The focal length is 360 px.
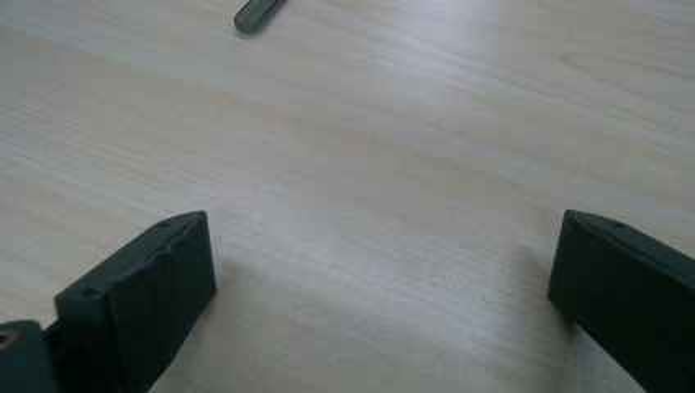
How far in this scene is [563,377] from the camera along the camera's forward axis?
9.1 cm

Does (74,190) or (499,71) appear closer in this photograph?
(74,190)

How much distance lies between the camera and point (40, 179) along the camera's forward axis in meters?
0.12

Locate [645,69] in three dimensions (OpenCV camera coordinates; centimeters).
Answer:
(11.8, -5.0, 13.9)

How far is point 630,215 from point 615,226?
0.05 m

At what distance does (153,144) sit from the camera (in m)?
0.12

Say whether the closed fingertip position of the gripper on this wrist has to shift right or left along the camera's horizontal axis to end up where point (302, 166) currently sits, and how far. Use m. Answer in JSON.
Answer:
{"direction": "left", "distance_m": 0.024}

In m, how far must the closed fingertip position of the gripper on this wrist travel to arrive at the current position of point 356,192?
0.01

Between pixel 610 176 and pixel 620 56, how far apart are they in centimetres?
6.0

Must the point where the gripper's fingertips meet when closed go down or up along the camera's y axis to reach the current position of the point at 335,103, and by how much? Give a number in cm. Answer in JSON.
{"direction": "up", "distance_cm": 4.1}

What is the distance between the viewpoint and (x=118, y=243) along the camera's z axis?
0.11m

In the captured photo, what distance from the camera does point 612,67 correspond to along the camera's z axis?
0.458 feet

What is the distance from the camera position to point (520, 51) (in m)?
0.14

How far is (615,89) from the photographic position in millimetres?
135

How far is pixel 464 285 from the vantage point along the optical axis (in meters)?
0.10

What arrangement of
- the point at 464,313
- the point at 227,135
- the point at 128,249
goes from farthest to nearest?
the point at 227,135 > the point at 464,313 > the point at 128,249

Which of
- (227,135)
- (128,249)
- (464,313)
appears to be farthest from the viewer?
(227,135)

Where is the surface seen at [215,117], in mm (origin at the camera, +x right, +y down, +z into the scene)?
(-47, -29, 128)

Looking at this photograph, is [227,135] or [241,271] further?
[227,135]

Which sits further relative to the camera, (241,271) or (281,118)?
(281,118)

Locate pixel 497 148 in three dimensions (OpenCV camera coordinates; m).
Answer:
(0.052, -0.017, 0.123)

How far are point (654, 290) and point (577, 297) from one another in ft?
0.06

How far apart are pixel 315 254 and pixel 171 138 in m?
0.07

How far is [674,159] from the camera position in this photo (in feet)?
0.40

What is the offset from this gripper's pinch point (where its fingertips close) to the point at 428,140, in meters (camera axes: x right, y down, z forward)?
(0.020, -0.026, 0.012)

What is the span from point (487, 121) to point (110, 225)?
130mm

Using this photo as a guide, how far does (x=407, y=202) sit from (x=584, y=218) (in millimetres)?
49
